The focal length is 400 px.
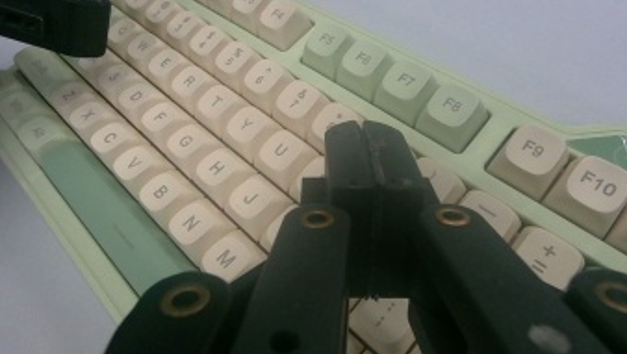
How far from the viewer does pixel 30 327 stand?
6.26 inches

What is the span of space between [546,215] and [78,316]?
0.167 meters

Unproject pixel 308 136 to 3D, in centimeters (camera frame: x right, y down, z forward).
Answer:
(-0.1, -1.4, 14.2)

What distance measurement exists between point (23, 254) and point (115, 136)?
0.222ft

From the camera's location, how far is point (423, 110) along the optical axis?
13.3 cm

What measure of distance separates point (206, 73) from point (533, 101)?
0.140m

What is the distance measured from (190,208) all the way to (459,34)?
0.499 feet

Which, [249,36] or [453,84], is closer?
[453,84]

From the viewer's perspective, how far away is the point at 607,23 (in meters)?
0.181

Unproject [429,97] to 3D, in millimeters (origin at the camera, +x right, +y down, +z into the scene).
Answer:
(39, -27, 134)

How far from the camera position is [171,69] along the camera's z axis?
0.172 m

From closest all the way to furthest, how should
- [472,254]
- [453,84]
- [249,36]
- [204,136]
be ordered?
[472,254], [453,84], [204,136], [249,36]

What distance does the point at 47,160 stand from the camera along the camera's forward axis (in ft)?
0.539

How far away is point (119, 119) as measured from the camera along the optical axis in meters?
0.169

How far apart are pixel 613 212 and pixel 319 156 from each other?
0.085m

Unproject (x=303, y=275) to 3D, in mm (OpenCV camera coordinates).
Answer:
(-1, 15, 63)

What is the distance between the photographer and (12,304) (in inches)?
6.48

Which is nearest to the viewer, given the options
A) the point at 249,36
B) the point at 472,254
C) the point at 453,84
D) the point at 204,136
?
the point at 472,254

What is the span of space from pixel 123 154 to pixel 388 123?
0.327ft

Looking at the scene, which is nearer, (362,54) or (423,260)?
(423,260)

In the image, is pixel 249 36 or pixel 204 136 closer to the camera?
pixel 204 136

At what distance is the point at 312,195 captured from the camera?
9.3 centimetres

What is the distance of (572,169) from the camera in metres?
0.110
